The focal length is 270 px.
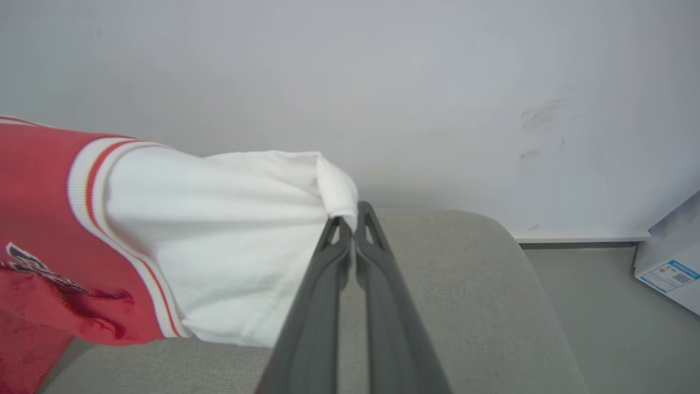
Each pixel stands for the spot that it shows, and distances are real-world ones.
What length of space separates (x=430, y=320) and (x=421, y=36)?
405 millimetres

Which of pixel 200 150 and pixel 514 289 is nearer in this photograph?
pixel 514 289

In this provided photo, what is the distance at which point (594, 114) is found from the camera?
52.4cm

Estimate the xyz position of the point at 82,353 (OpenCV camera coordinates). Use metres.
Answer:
(-0.305, 0.183, 0.284)

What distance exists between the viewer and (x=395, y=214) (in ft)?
1.423

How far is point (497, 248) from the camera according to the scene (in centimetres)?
40.2

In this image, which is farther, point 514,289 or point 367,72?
point 367,72

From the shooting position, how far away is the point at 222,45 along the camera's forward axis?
39.6 cm

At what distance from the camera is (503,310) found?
0.336 metres

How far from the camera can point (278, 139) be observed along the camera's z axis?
522 mm

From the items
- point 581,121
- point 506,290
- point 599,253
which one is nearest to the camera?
point 506,290

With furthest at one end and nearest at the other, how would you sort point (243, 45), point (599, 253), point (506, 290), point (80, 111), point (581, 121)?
point (599, 253)
point (581, 121)
point (80, 111)
point (243, 45)
point (506, 290)

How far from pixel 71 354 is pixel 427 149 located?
24.60 inches

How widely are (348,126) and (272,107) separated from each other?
142 millimetres

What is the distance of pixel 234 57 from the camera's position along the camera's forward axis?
0.410 metres

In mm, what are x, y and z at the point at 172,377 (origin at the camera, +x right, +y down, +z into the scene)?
(-189, 197, 273)

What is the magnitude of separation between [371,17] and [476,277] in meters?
0.399

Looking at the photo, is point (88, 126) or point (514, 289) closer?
point (514, 289)

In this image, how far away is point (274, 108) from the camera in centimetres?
47.4

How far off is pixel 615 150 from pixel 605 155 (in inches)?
0.86

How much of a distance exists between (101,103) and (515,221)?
91.4 centimetres

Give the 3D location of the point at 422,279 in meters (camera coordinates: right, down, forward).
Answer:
(0.098, 0.115, 0.356)

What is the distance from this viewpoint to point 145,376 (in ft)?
0.894
